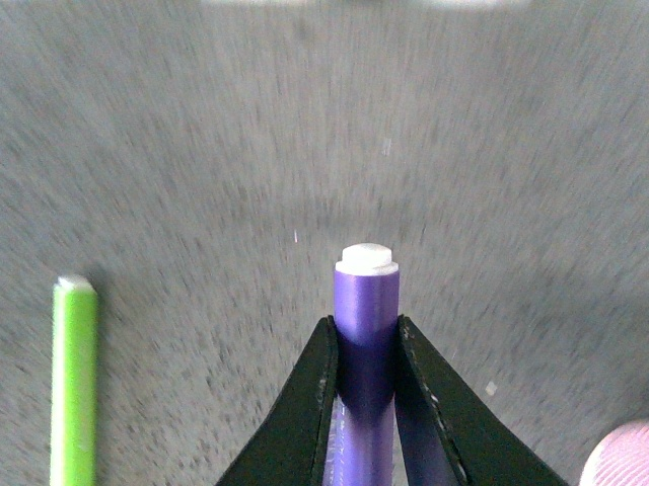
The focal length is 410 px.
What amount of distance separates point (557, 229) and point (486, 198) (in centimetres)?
4.1

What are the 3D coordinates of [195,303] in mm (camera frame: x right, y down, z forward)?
(-63, 26, 197)

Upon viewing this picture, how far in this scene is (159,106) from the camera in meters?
0.225

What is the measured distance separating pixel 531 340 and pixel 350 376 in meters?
0.148

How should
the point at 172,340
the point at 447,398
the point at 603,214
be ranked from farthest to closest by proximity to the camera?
1. the point at 603,214
2. the point at 172,340
3. the point at 447,398

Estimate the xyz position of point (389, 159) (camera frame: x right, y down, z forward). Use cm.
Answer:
(3.6, -4.9, 22.2)

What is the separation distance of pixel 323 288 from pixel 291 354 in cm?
3.6

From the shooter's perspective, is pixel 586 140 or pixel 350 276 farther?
pixel 586 140

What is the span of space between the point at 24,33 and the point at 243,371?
234mm

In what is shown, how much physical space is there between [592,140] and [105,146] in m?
0.273

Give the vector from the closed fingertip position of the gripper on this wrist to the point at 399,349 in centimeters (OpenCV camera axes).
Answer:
(0.7, 0.1, -1.4)

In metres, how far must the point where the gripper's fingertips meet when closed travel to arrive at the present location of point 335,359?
0.021

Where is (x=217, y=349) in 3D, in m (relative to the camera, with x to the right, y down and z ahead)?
(-0.051, 0.048, 0.192)

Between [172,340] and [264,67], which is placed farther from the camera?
[264,67]

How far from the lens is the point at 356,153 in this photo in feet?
0.728

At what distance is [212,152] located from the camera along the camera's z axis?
218 mm

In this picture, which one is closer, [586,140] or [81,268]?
[81,268]

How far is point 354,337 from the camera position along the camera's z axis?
0.088m

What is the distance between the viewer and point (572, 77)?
24.2 centimetres

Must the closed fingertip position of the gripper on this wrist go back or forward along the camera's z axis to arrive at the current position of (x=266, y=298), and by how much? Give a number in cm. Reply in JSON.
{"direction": "forward", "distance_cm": 9.7}

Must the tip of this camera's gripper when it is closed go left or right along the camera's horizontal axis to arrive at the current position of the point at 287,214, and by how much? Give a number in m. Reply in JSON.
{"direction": "left", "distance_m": 0.028}

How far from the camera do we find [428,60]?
0.240m

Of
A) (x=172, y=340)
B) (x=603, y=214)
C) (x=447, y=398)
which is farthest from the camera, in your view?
(x=603, y=214)

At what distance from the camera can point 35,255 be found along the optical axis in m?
0.200

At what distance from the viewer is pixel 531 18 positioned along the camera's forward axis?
9.93 inches

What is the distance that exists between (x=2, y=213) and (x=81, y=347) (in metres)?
0.088

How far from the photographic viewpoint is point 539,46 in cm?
24.7
